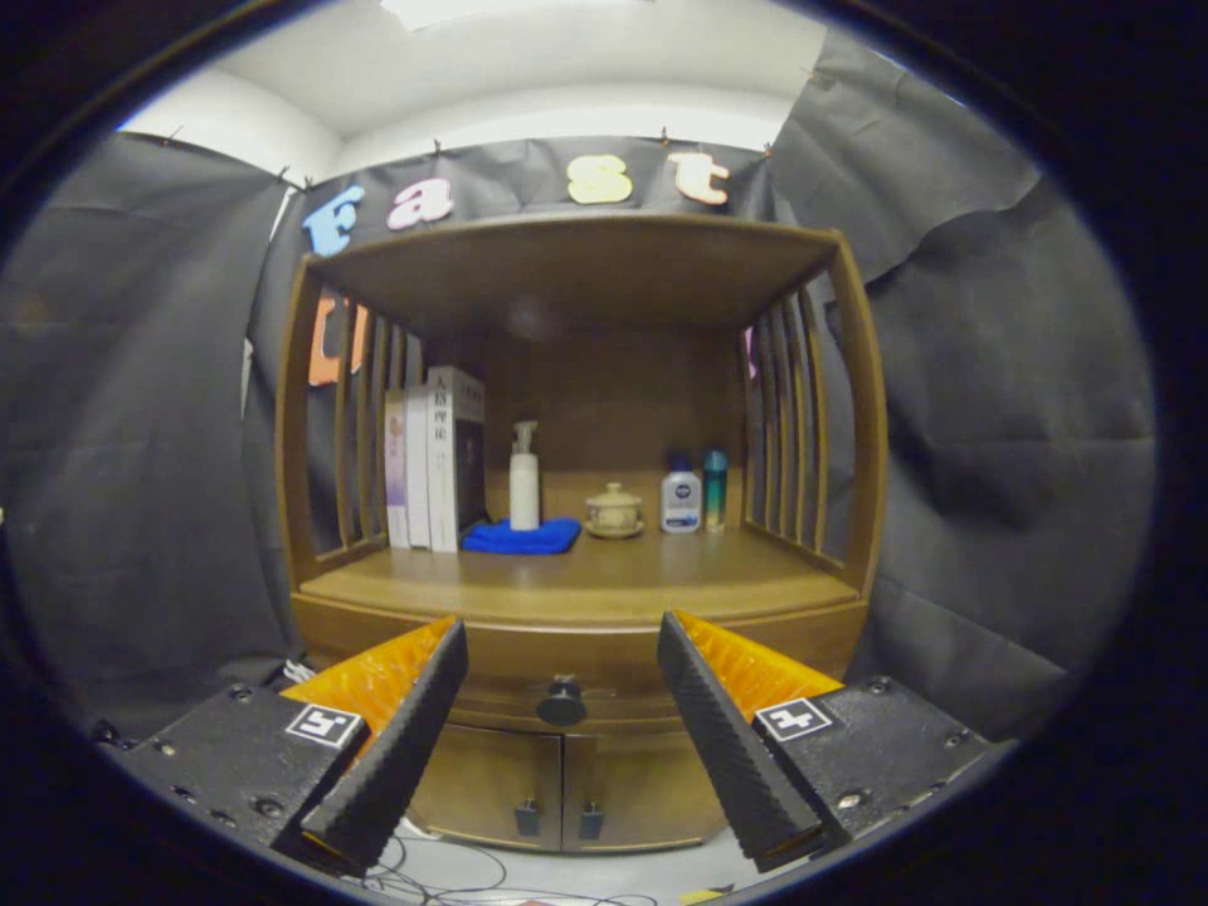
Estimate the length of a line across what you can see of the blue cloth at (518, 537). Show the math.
Real size ≈ 15.2 cm
Endpoints: (463, 540), (576, 535)
Size in the image = sqrt((576 - 463)^2 + (540 - 535)^2) = 113 px
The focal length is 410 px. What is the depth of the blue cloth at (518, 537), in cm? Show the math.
Depth = focal length * real size / size in the image = 410 * 15.2 / 113 = 55.2 cm
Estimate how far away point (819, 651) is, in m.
0.264
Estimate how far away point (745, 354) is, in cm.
58.4
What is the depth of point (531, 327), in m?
0.625
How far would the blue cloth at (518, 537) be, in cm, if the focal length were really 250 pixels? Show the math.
Depth = focal length * real size / size in the image = 250 * 15.2 / 113 = 33.6 cm
